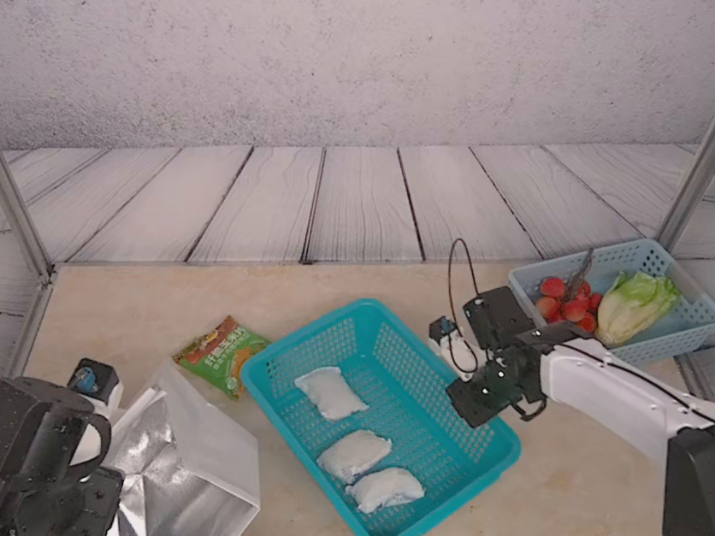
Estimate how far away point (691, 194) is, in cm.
111.7
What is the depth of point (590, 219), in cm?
120.3
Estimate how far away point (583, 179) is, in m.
1.14
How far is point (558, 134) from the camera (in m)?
1.06
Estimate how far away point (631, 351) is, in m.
1.03
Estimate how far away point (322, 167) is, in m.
1.11
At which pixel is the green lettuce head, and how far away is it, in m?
(635, 302), 1.086 m
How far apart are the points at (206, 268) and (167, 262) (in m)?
0.08
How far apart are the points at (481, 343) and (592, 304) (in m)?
0.44
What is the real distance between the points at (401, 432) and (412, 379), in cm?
8.5
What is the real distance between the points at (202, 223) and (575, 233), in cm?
70.5
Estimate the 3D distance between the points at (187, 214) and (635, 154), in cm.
78.7
